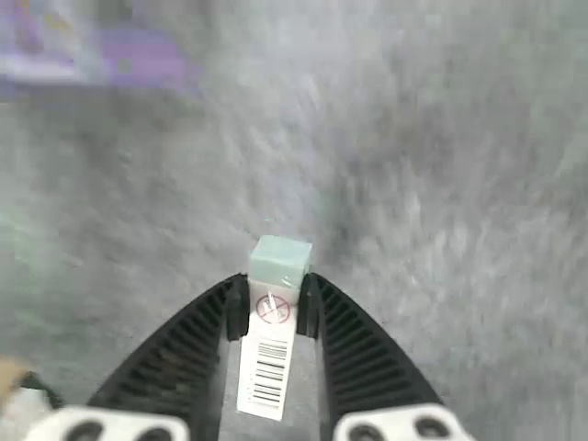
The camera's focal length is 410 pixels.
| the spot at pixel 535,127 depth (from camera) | 6.3 inches |
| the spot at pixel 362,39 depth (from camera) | 6.0 inches |
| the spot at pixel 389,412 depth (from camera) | 2.9 inches |
